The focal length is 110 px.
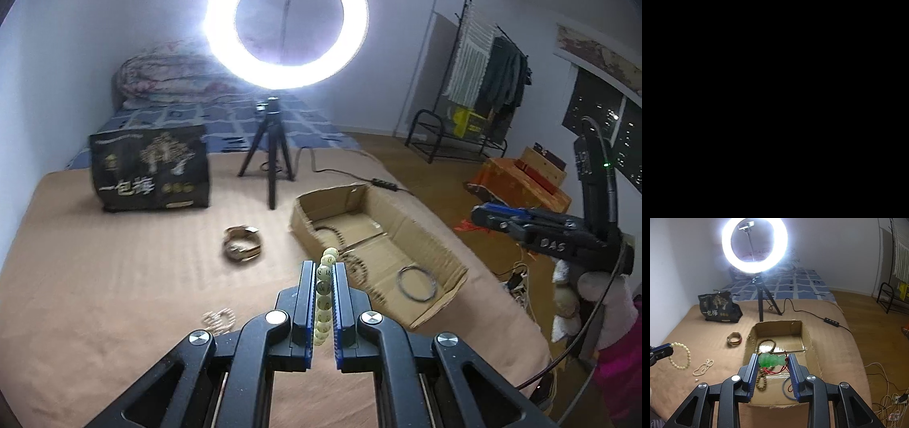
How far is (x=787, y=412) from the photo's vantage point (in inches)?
7.85

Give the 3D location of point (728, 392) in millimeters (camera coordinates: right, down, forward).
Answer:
(-33, 46, 59)

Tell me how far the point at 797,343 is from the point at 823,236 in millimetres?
1548

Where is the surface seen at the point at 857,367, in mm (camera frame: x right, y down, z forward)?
(246, 134, 273)

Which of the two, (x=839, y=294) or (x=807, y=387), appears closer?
(x=807, y=387)

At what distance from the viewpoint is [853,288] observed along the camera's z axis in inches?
58.31

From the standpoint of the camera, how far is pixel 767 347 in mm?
355

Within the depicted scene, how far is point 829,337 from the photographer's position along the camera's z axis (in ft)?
1.262

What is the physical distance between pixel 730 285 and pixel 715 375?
103.0cm

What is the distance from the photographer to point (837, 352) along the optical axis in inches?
12.86

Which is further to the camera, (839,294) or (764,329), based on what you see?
(839,294)

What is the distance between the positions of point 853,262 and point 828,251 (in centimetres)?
43.8

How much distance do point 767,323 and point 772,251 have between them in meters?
0.245

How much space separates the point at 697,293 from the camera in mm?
695

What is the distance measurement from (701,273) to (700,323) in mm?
501

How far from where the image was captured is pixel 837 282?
1.488 meters

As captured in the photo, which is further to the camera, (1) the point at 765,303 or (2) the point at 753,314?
(1) the point at 765,303

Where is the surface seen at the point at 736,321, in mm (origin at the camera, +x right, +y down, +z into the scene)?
(-195, -9, 485)

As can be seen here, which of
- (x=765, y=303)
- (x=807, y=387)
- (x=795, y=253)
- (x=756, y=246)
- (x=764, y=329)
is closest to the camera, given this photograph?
(x=807, y=387)

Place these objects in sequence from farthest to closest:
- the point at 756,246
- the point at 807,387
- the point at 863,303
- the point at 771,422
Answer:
the point at 863,303 → the point at 756,246 → the point at 771,422 → the point at 807,387

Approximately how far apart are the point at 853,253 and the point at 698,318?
6.407 feet

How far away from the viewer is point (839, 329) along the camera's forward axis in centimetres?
41.3

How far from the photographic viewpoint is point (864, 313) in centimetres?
107.6
